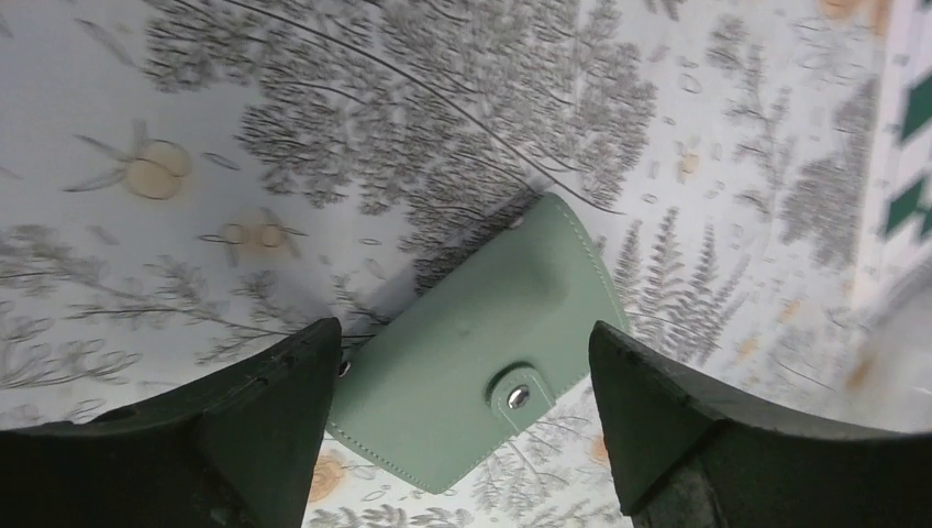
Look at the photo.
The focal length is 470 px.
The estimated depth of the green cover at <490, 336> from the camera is 15.3 centimetres.
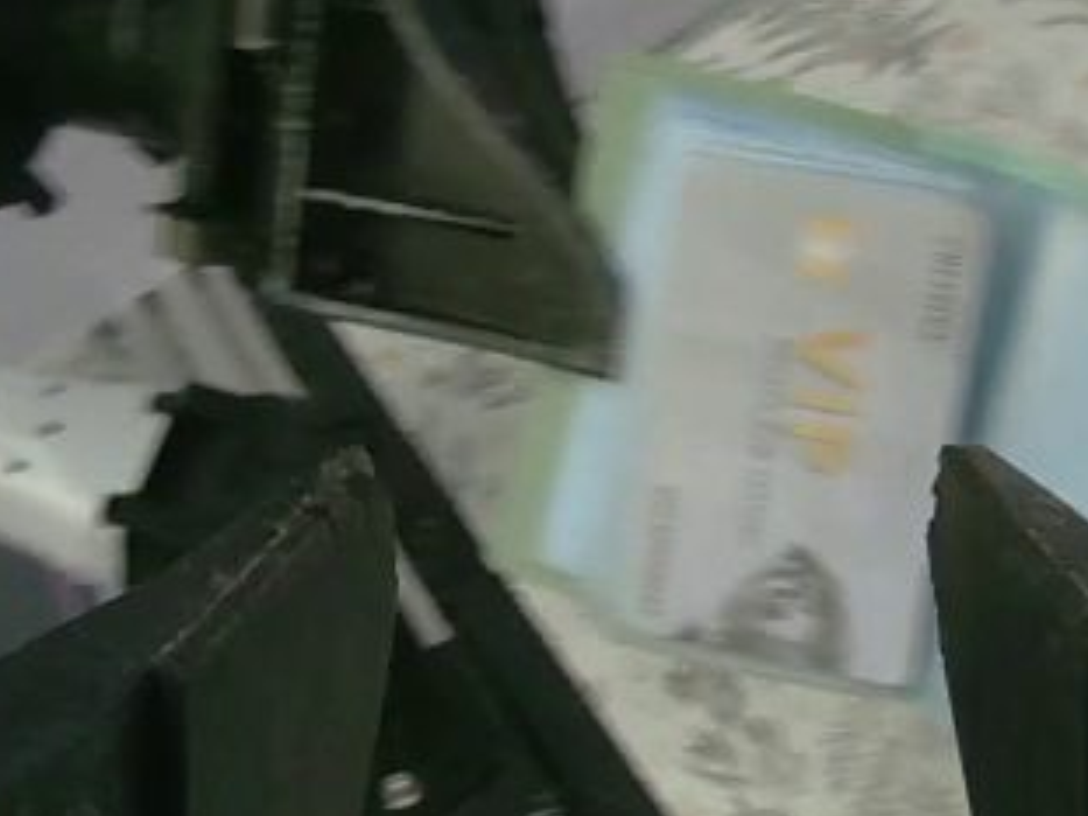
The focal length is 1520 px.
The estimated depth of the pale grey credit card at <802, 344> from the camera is 26.1 centimetres.
